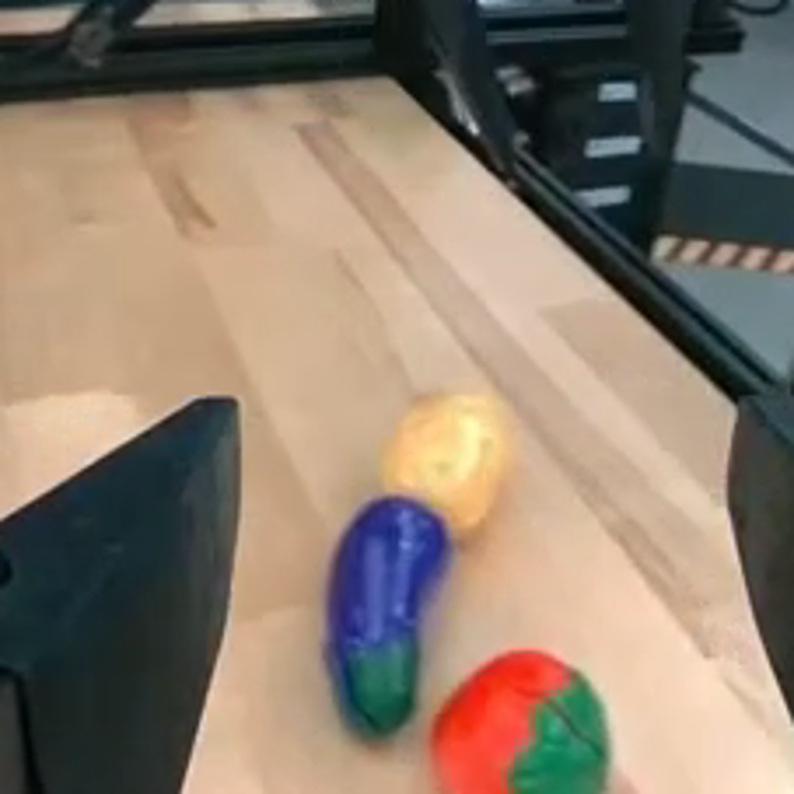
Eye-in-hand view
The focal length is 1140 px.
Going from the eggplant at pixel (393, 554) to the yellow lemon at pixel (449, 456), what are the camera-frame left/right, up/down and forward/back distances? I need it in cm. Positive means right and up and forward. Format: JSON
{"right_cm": 1.9, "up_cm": 2.2, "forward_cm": 4.0}
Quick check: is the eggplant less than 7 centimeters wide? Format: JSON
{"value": true}
